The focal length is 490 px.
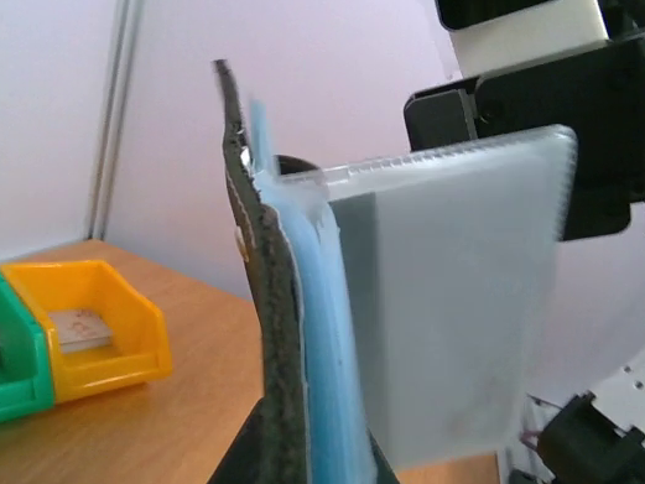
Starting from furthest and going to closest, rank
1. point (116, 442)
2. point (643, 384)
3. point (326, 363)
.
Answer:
point (116, 442), point (643, 384), point (326, 363)

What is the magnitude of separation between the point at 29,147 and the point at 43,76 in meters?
0.103

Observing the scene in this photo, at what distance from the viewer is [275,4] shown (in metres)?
0.713

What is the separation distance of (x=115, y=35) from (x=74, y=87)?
113 millimetres

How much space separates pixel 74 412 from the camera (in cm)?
43.9

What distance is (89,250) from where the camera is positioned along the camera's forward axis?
79.2 centimetres

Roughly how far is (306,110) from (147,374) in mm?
442

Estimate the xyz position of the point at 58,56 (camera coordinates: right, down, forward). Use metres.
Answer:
(-0.376, -0.265, 0.677)

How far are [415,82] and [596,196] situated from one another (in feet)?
1.788

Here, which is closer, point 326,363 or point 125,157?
point 326,363

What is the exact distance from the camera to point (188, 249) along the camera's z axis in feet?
2.705

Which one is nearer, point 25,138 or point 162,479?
point 162,479

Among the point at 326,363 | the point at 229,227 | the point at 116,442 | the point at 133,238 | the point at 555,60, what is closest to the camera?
the point at 326,363

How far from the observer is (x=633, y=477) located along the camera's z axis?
1.236 ft

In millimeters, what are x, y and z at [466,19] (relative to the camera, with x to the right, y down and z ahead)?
(49, -76, 168)

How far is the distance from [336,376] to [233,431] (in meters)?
0.455

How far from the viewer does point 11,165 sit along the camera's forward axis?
658 mm

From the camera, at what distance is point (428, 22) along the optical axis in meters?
0.651

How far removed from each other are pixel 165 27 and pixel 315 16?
9.86 inches

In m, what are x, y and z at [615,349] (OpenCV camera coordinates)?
(0.413, 0.152, 0.692)

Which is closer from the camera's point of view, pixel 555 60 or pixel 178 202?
pixel 555 60

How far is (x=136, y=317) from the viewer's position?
525 millimetres

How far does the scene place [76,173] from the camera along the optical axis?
789mm
